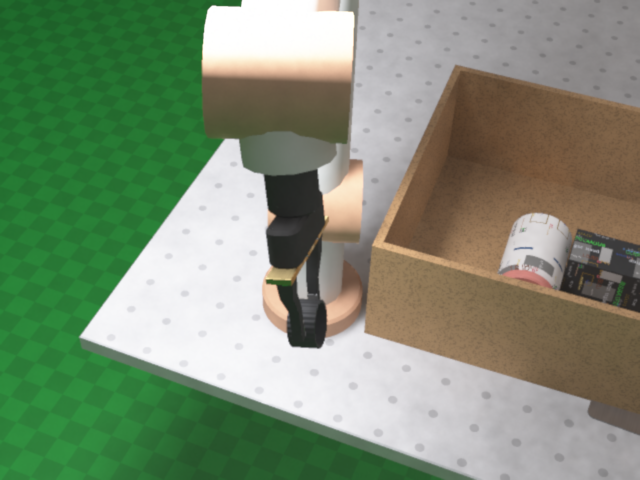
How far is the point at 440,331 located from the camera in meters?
1.332

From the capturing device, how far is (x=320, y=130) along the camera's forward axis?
0.806m

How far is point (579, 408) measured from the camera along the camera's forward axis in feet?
4.307

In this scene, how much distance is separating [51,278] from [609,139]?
4.990 ft

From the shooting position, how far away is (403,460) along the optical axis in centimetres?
127.2

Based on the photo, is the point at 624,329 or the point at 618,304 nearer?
the point at 624,329

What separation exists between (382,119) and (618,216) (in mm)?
411

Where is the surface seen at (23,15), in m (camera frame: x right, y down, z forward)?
(-0.957, -0.725, 3.330)

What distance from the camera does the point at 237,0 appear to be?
3.425 meters

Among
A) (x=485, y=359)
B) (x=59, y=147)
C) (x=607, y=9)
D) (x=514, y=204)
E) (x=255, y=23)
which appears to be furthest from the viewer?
(x=59, y=147)

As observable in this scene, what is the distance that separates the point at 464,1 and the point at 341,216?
87.2 centimetres

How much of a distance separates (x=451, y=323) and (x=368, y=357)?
0.123 metres

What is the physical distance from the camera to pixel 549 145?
1558 millimetres

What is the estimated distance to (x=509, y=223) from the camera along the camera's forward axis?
153.8 cm

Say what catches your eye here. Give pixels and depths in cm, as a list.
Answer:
- jar (537, 250): 138.3 cm

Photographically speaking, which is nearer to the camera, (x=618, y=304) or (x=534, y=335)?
(x=534, y=335)

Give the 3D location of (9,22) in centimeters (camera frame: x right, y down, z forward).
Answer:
(-99.3, -69.6, 330.1)

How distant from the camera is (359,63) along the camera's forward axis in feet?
5.938
